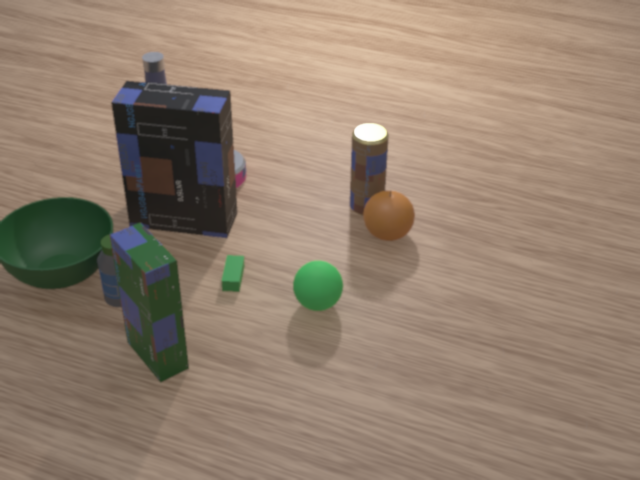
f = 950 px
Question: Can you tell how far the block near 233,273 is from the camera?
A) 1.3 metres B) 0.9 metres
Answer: A

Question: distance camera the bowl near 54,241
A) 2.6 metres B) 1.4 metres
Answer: B

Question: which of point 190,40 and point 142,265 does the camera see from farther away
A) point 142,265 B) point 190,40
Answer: B

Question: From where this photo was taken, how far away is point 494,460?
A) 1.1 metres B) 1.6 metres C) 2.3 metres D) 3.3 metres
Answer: A

